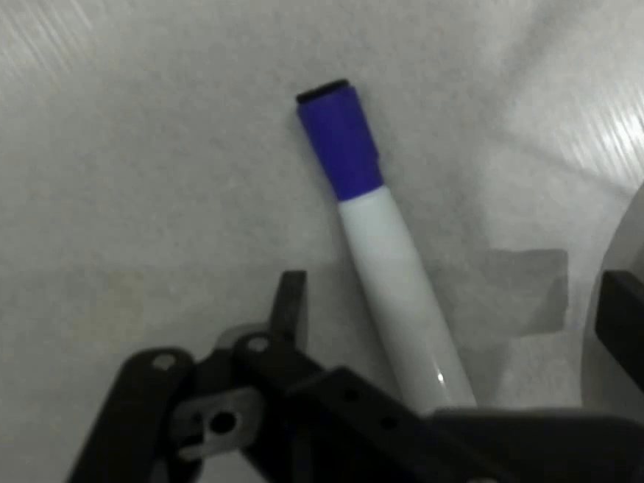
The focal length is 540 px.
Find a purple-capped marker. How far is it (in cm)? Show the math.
Location: (399, 280)
Endpoints: (353, 262), (412, 240)
Size in pixels = sqrt((412 - 353)^2 + (262 - 240)^2) = 63 px
True size: about 1.9 cm
Distance = focal length * true size / size in pixels = 540 * 1.9 / 63 = 16.3 cm
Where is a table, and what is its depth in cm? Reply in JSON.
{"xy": [94, 196], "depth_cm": 17.0}
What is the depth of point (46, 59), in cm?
16.1
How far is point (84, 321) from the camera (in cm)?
17.9
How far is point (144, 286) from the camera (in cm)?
17.6
